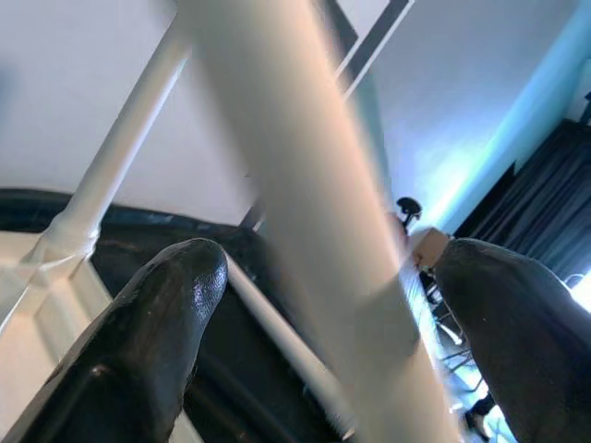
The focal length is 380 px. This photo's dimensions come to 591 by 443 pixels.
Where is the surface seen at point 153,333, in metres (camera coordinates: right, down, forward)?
(-0.025, 0.019, 0.063)

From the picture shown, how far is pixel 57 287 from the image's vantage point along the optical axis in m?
0.377

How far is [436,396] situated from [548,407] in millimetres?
33

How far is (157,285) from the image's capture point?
0.230 ft

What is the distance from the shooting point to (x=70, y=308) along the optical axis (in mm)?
366

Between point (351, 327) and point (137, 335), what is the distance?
0.152ft

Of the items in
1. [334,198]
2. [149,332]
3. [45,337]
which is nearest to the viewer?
[149,332]

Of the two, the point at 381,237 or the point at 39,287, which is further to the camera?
the point at 39,287

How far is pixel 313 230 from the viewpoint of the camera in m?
0.083

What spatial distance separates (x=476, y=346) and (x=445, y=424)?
0.098 ft

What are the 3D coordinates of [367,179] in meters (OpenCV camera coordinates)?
(0.016, -0.010, 0.087)

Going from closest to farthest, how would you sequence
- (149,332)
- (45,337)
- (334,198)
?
(149,332), (334,198), (45,337)

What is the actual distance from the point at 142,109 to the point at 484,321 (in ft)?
1.197

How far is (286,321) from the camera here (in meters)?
0.589

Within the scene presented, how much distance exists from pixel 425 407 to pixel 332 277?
4.3cm

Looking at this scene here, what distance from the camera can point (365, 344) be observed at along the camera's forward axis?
8.7cm

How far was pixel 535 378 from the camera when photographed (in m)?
0.066

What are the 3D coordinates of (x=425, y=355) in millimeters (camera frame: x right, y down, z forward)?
(31, 32, 90)

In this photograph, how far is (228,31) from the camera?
79 mm

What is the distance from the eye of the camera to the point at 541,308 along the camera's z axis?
0.065 m

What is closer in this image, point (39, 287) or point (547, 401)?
point (547, 401)

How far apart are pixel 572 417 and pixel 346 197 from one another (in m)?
0.056
